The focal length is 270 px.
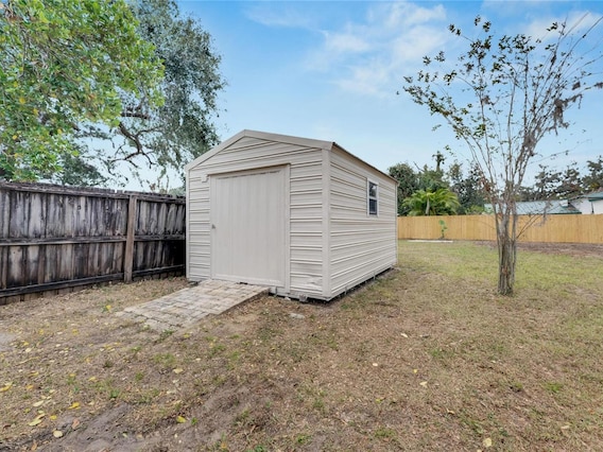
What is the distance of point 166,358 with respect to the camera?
253 cm

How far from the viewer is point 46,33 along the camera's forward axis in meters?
3.78

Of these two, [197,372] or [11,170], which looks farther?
[11,170]

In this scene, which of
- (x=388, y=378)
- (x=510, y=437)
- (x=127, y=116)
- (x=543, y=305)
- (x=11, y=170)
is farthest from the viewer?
(x=127, y=116)

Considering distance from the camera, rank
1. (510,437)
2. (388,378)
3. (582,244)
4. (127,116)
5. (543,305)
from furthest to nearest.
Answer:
(582,244) > (127,116) > (543,305) > (388,378) > (510,437)

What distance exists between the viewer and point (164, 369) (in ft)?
7.73

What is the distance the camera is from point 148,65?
6055 millimetres

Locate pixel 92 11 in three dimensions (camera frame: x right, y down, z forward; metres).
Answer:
(-3.81, -3.93, 4.98)

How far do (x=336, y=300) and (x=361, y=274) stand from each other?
4.10 ft

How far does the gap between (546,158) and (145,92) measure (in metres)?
8.82

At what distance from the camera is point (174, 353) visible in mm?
2623

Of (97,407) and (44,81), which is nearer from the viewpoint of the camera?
(97,407)

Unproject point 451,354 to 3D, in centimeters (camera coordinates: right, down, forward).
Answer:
(149, 128, 268)

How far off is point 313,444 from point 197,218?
461cm

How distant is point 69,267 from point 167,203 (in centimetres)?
207

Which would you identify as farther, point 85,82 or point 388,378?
point 85,82

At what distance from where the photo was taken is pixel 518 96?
14.6ft

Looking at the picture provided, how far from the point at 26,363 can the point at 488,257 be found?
11.3 metres

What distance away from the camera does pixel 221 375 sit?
229 cm

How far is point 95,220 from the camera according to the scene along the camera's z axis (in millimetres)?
4810

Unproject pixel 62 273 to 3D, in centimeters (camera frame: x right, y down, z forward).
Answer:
(-389, 77, 443)

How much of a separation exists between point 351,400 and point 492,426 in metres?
0.89

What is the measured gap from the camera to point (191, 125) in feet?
30.8
